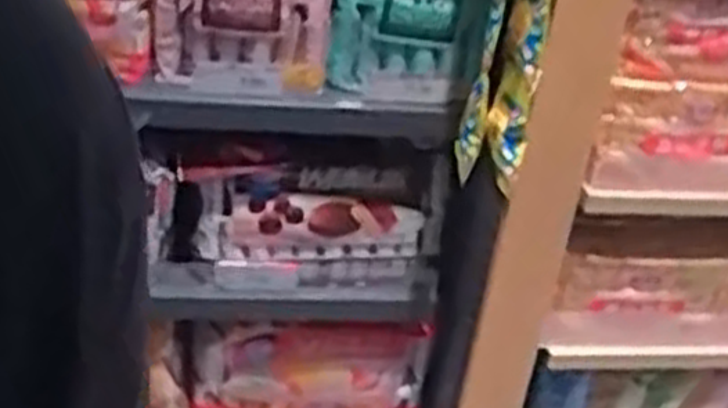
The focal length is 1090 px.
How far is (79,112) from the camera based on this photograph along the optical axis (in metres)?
0.281

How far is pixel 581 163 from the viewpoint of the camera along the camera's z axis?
1.163m

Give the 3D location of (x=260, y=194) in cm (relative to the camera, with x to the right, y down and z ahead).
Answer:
(-11.8, -1.1, 124.8)

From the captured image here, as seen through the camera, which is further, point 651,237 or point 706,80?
point 651,237

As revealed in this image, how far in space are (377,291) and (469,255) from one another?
151 millimetres

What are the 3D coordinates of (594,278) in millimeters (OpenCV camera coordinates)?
(263, 85, 1252)

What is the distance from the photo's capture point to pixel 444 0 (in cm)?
112.6

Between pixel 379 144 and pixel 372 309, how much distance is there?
0.229 metres

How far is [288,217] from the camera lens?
50.08 inches

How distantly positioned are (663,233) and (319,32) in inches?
17.88

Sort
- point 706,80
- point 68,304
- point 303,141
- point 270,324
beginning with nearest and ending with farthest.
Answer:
1. point 68,304
2. point 706,80
3. point 303,141
4. point 270,324

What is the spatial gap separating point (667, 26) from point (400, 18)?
0.272m

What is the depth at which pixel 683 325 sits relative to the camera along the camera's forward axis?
1.321 m

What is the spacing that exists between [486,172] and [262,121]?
0.250 m

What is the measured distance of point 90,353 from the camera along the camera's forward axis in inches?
11.21

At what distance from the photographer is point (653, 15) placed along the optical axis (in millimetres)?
1112

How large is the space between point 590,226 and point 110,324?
3.203 feet

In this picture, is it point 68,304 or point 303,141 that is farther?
point 303,141

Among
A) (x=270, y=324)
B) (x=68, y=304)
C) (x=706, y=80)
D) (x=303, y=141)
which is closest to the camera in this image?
(x=68, y=304)

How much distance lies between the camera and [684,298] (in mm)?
1284

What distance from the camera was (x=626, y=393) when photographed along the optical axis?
4.410 feet

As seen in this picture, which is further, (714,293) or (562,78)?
(714,293)

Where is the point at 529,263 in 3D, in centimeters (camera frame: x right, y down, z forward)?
(18.5, 6.7, 122.8)
